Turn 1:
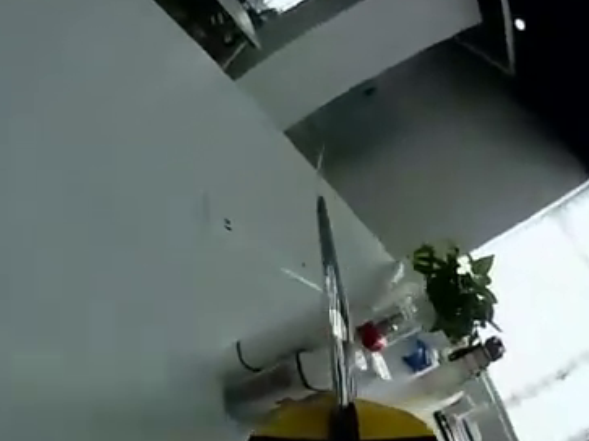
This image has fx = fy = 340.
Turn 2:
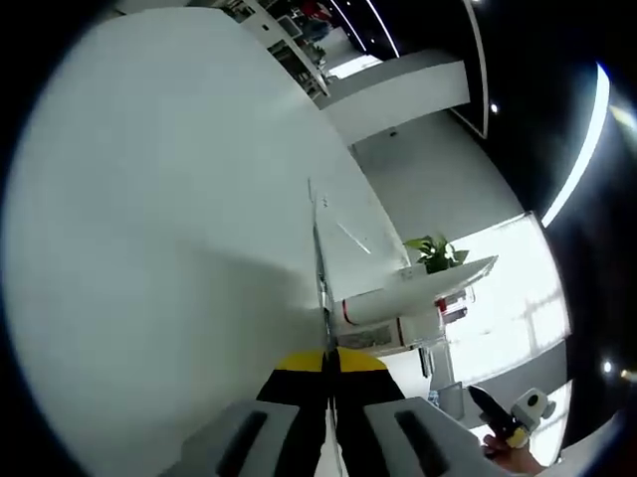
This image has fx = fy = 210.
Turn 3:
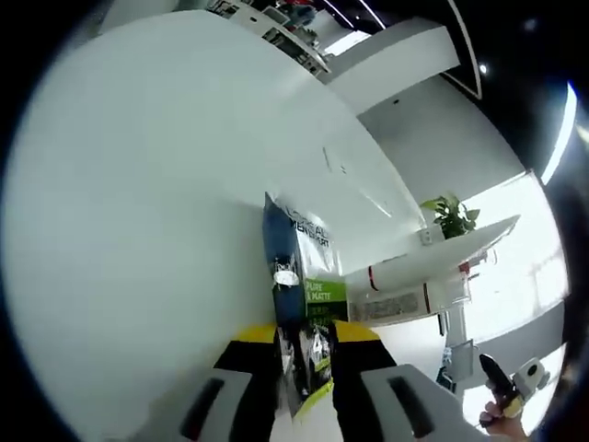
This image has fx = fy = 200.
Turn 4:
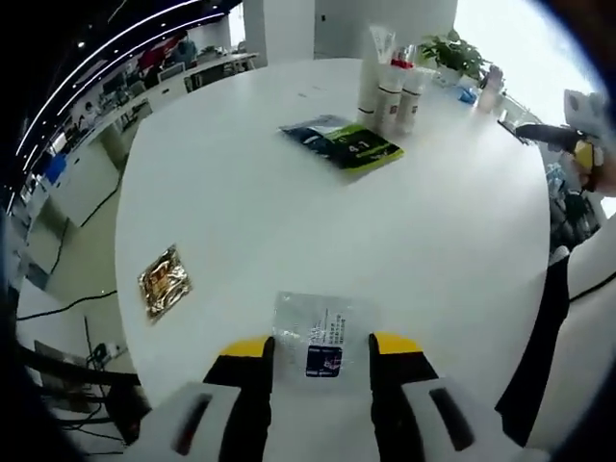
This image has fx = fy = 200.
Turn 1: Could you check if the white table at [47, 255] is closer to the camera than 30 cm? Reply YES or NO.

YES

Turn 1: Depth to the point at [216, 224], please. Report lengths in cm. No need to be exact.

About 42 cm

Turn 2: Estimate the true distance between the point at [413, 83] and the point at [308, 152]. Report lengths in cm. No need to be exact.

About 240 cm

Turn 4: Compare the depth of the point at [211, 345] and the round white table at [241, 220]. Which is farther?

The round white table at [241, 220]

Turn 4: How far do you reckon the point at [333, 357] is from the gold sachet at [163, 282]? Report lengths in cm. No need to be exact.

About 18 cm

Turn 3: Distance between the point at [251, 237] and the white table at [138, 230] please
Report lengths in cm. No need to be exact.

About 8 cm

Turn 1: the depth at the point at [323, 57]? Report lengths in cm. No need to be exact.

About 244 cm

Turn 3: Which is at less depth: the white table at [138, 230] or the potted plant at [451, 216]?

The white table

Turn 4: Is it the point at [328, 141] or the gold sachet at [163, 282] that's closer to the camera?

The gold sachet at [163, 282]

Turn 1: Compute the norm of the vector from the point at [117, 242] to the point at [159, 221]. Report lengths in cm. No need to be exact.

About 7 cm

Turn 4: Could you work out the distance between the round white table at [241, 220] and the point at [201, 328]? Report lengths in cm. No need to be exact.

About 11 cm

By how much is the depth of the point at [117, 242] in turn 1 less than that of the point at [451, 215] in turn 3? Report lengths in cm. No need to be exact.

52 cm

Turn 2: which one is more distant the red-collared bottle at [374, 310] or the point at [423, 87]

The point at [423, 87]

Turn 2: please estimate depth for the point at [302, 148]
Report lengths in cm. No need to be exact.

About 37 cm

